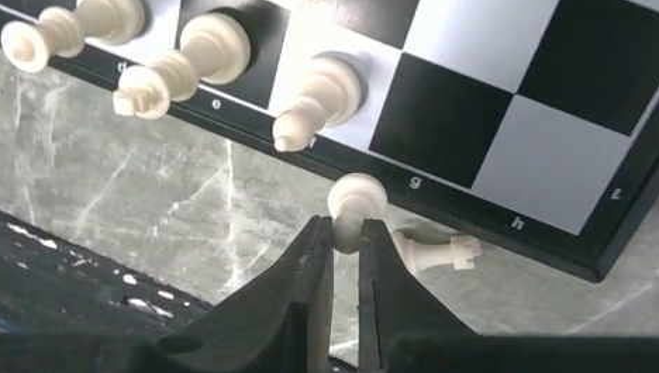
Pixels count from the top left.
- Where along the depth axis is the white rook, counting from the camera? (in centimeters) A rough figure will do. Answer in JSON.
- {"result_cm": 20}
- Camera distance of the spot at pixel (3, 286)? (in centimeters) A rough figure will do. Answer in JSON.
- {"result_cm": 28}
